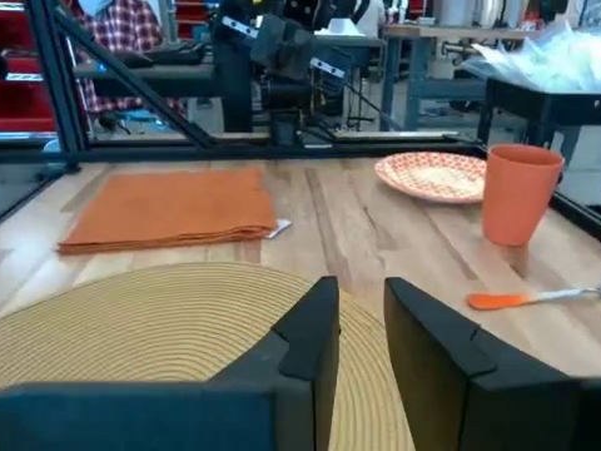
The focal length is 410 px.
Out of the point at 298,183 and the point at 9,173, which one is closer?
the point at 298,183

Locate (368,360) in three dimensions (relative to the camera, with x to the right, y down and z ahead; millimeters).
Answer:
(52, 102, 306)

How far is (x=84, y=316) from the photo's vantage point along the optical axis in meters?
0.356

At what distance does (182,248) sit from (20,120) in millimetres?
2856

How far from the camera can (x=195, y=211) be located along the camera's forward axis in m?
0.540

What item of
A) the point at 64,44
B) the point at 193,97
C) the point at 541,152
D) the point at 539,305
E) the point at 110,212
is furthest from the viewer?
the point at 193,97

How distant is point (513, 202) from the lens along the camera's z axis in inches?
16.89

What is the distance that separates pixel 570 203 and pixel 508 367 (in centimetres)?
58.8

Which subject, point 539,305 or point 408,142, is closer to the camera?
point 539,305

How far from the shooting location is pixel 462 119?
2.958 metres

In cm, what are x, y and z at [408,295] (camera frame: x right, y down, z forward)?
(2.5, 1.6, 9.2)

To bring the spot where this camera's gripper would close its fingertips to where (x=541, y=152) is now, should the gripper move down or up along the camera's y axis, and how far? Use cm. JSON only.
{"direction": "up", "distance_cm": 10.3}

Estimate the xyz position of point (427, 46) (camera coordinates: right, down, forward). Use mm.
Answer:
(831, -1164, 2619)

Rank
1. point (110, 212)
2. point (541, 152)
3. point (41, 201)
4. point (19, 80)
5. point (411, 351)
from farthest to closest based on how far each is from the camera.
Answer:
1. point (19, 80)
2. point (41, 201)
3. point (110, 212)
4. point (541, 152)
5. point (411, 351)

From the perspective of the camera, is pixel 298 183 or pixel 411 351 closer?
pixel 411 351

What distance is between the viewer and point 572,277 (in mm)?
400

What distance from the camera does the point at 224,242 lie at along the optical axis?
0.472 m

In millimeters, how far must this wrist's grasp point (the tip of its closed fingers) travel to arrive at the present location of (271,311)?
261

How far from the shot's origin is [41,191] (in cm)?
61.2

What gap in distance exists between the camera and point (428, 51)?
2.638m

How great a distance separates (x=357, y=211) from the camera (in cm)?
54.7

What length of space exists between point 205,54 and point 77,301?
2.784 feet

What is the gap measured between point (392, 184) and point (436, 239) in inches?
5.18

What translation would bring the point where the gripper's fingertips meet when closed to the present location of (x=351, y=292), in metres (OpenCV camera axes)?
(0.030, 0.044, 0.276)

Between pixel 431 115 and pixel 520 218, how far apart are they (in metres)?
2.796

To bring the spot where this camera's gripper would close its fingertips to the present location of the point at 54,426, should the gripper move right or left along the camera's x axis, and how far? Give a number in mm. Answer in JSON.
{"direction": "left", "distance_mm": 40}

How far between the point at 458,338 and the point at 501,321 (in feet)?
1.043
